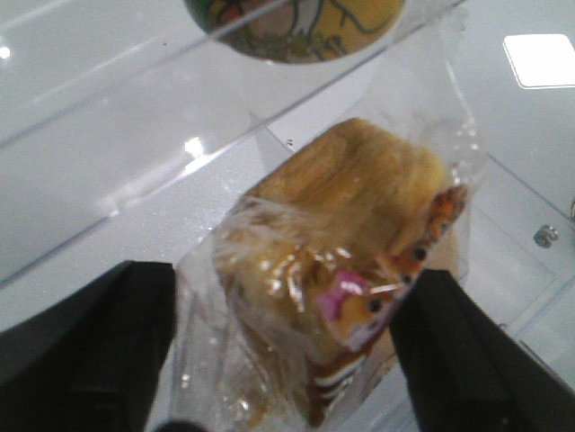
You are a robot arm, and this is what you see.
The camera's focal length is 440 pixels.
- Which is more close to camera, point (x=170, y=174) or point (x=471, y=76)? Tell me briefly.
- I'd say point (x=170, y=174).
- How far away does point (x=516, y=264) sit from the point where this was shot? Tell me briefly.
- It's 29.5 centimeters away.
- Determine whether point (x=233, y=240) is located at a distance greater than 26 centimeters from the camera. True or false?
- false
- Looking at this photo, what's the depth of point (x=445, y=195)? Tell me briefly.
- It's 10.8 centimeters away.
- Checking: how far is point (x=163, y=343) from my camera right now? Tell me briefly.
- Maybe 10.1 centimeters.
